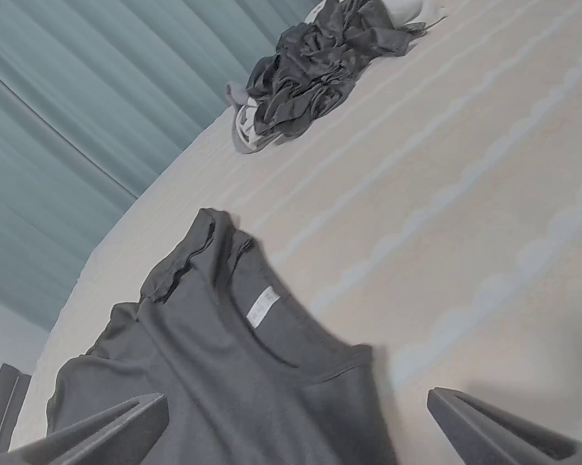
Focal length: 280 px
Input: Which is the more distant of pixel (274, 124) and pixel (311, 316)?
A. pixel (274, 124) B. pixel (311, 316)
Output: A.
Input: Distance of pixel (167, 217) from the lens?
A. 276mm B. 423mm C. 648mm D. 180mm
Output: C.
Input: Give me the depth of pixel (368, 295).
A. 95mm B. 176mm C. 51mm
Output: B.
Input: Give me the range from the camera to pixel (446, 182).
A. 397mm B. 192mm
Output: B.
